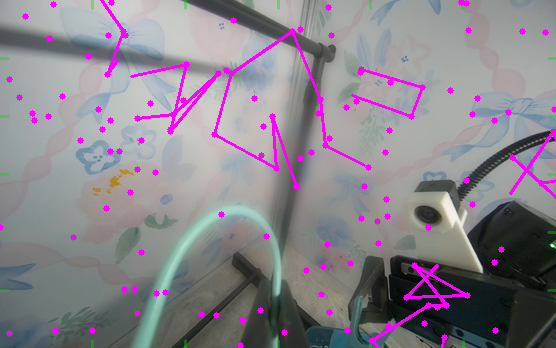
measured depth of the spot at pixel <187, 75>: 43.7 cm
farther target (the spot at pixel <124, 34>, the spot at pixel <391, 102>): the spot at pixel <391, 102>
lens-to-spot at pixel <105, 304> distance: 46.4 cm
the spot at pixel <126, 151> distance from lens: 39.7 cm
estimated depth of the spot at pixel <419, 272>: 20.9 cm
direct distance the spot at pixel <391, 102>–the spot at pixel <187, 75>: 55.5 cm
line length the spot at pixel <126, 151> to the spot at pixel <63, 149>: 8.9 cm
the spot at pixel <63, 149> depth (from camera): 32.5 cm
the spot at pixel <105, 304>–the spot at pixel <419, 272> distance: 64.4 cm
